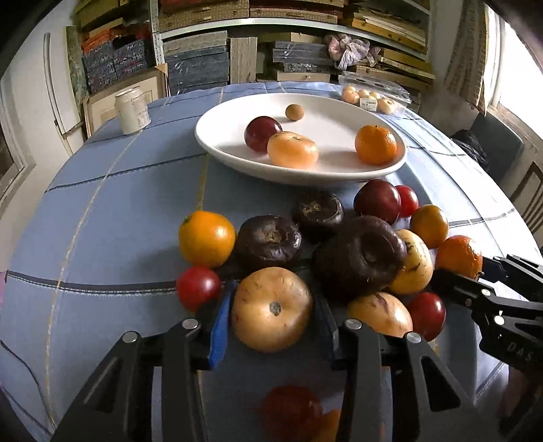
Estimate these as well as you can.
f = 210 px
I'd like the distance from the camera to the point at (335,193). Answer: In camera coordinates, the point at (335,193) has a depth of 8 in.
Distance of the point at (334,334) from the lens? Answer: The depth of the point at (334,334) is 3 in.
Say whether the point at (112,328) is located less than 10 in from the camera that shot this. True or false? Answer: True.
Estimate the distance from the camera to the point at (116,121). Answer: The point at (116,121) has a depth from the camera of 15 in.
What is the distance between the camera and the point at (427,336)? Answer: The point at (427,336) has a depth from the camera of 4 in.
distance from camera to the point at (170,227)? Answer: From the viewpoint of this photo, the point at (170,227) is 6 in away.
